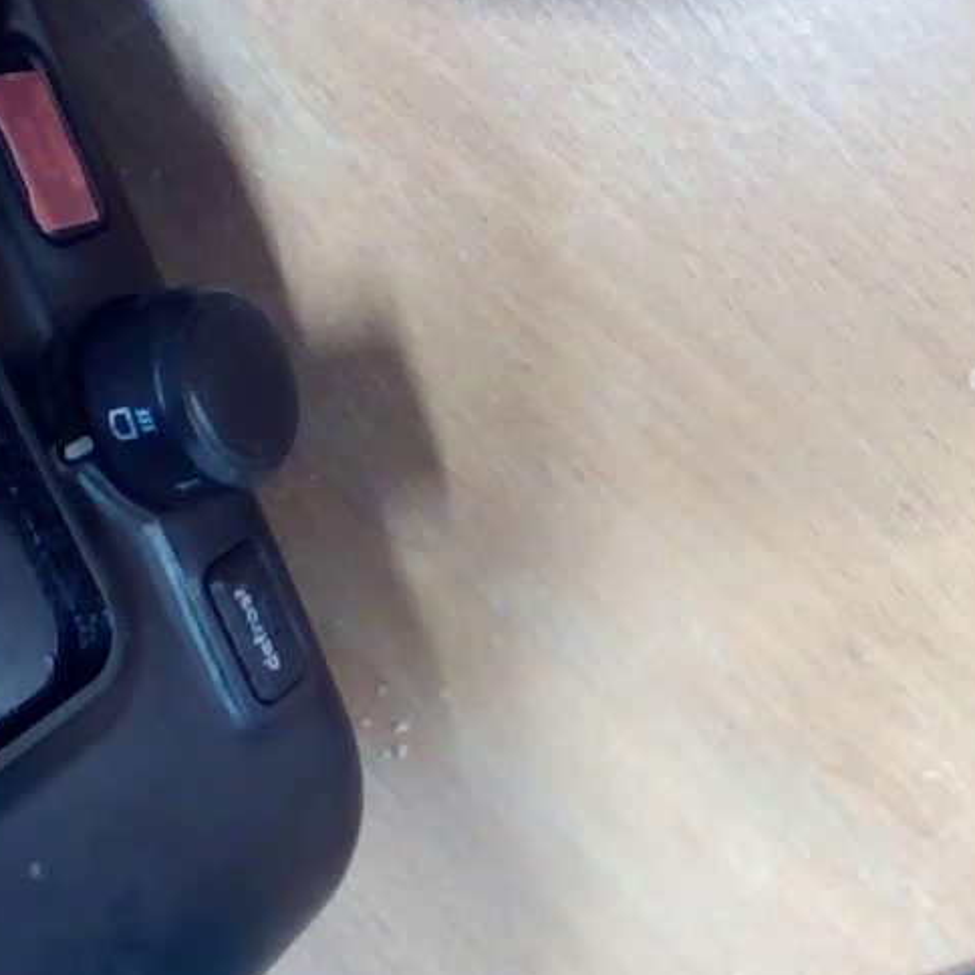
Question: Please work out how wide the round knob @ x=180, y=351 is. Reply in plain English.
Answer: Edge to edge, the round knob @ x=180, y=351 spans 3.6 cm.

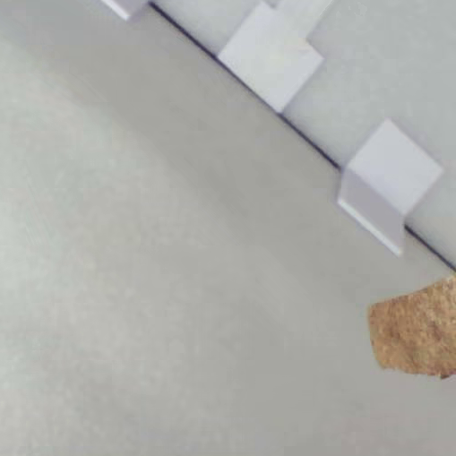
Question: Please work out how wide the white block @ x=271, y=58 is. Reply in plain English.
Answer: Edge to edge, the white block @ x=271, y=58 spans 7.4 cm.

